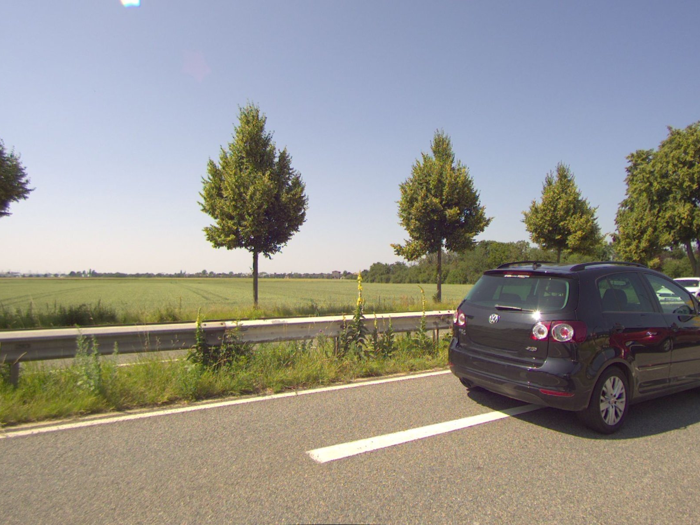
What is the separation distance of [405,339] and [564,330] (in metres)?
3.56

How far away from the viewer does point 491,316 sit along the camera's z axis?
4246 mm

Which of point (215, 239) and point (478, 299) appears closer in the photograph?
point (478, 299)

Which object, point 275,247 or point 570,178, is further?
point 570,178

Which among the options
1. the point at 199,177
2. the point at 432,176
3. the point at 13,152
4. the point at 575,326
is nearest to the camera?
the point at 575,326

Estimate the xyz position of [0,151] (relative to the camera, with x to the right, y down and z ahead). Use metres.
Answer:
(-13.61, -4.17, 16.39)

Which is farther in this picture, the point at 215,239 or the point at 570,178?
the point at 570,178

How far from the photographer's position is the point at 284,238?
71.8 ft

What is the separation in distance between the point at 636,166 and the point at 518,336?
170 feet

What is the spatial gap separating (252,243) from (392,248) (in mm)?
10029

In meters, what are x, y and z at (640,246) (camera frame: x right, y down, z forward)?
(27.17, -1.45, 41.22)

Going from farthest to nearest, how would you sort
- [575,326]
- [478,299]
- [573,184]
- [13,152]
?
[573,184] → [13,152] → [478,299] → [575,326]

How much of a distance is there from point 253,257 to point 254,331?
52.8ft

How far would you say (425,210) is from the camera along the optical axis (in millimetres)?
26889

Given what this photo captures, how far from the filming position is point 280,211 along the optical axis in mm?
20915

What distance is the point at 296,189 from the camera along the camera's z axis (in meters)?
21.2

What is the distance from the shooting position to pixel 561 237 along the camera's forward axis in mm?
34022

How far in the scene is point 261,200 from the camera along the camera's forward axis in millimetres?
19705

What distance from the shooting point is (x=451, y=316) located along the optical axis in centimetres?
460

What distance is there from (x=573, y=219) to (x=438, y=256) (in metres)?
11.2

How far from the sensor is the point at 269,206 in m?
20.6

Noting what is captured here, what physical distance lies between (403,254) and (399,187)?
4375 mm

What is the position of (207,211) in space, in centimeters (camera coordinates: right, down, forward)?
(-699, -239, 2084)
